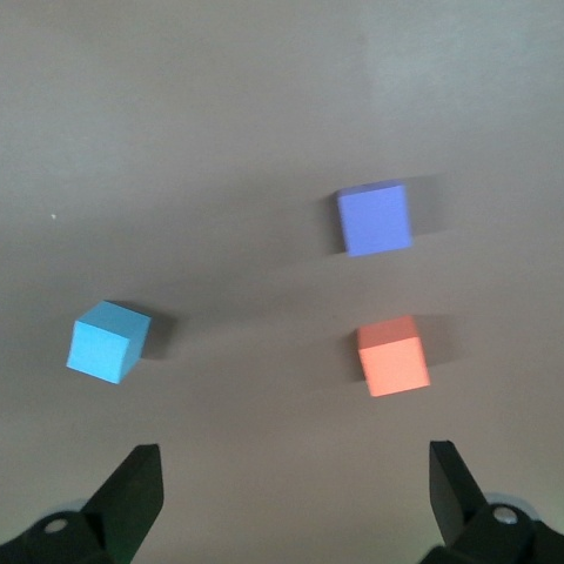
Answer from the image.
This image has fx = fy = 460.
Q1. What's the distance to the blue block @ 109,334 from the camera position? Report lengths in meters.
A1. 0.49 meters.

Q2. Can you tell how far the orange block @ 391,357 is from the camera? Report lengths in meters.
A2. 0.48 meters.

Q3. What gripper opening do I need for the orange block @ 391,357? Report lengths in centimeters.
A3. 6 centimeters.

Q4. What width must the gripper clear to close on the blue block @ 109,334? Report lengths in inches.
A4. 3 inches.

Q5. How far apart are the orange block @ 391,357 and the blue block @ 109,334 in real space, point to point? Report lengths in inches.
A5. 12 inches.

